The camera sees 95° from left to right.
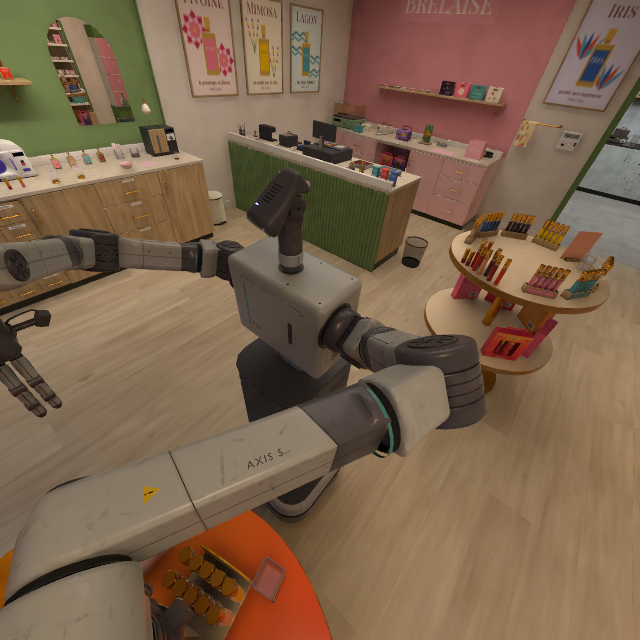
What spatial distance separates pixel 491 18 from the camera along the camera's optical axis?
3482 mm

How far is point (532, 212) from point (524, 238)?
2.959 metres

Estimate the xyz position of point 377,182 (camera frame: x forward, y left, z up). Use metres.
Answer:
(2.772, -0.546, 1.306)

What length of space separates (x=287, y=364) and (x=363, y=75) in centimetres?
554.1

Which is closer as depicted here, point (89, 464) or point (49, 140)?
point (89, 464)

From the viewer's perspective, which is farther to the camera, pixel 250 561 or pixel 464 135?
pixel 464 135

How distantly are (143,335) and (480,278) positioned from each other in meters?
2.489

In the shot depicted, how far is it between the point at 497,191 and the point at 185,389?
15.853 ft

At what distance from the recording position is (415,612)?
131.9 cm

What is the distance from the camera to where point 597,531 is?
63.11 inches

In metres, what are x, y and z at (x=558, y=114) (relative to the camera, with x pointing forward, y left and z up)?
(3.520, -2.877, 2.479)

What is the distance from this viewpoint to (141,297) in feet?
9.028

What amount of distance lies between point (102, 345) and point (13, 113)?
2.011m

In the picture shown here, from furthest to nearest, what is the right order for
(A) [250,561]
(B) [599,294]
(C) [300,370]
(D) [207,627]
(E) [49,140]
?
(E) [49,140] > (B) [599,294] > (C) [300,370] > (A) [250,561] > (D) [207,627]

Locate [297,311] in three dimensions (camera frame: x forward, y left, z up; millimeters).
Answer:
(707, 55, 21)

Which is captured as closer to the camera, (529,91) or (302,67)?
(529,91)

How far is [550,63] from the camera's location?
336.4cm

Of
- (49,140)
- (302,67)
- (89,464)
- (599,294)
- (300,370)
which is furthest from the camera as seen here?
(302,67)

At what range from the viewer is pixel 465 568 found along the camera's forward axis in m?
1.446

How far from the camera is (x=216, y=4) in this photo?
303.1 cm

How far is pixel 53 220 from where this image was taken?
7.777 feet

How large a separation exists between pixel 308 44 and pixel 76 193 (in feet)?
12.207

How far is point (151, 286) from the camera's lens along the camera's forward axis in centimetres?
288.1
